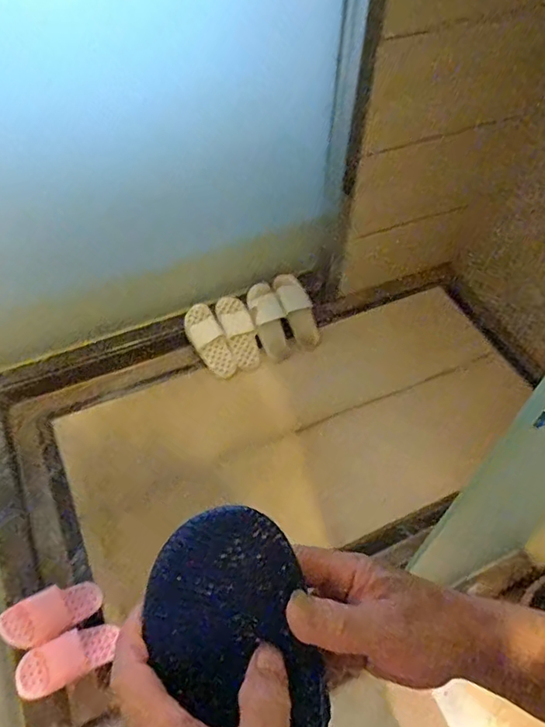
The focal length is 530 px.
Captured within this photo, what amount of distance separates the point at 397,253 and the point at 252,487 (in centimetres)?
88.2

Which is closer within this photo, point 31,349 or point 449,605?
point 449,605

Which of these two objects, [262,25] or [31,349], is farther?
[31,349]

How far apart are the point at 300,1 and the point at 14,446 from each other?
1459 mm

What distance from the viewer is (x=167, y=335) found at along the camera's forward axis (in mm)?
1685

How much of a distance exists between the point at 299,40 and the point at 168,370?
3.369 feet

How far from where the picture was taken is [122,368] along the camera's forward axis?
1.661 meters

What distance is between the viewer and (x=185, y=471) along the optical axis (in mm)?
1620

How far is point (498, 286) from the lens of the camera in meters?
1.634

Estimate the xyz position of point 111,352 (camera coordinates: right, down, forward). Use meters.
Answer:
(-0.502, -0.035, 1.656)

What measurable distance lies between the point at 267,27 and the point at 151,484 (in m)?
1.333

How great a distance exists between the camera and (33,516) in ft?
4.871

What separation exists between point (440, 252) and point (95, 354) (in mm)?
1113

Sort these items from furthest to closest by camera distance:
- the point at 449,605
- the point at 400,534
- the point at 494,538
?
the point at 400,534
the point at 494,538
the point at 449,605

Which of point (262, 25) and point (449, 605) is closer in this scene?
point (449, 605)

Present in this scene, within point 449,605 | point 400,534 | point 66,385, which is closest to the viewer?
point 449,605

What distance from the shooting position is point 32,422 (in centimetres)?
159.5

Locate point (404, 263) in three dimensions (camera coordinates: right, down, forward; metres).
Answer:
(0.435, -0.330, 1.758)

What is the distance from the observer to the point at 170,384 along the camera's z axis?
1.642 meters

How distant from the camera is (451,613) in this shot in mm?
329

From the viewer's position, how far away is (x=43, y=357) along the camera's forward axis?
1.623 m

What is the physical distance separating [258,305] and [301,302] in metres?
0.150

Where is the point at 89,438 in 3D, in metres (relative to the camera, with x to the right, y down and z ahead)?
(-0.548, 0.225, 1.594)
